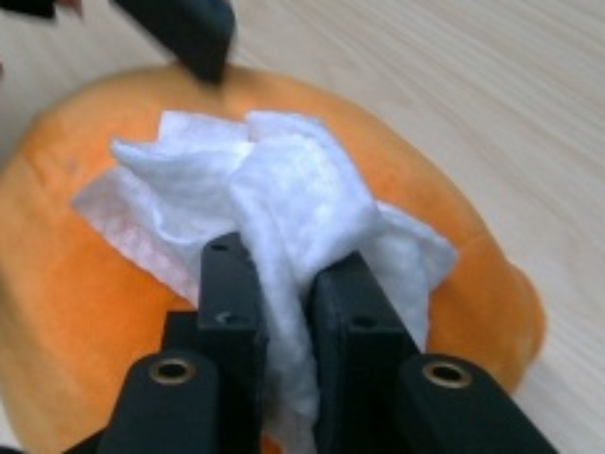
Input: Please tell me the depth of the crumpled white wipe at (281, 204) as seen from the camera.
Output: Looks like 95 mm.
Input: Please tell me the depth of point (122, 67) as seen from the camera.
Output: Looks like 301 mm.
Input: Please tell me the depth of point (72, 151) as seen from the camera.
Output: Looks like 120 mm.
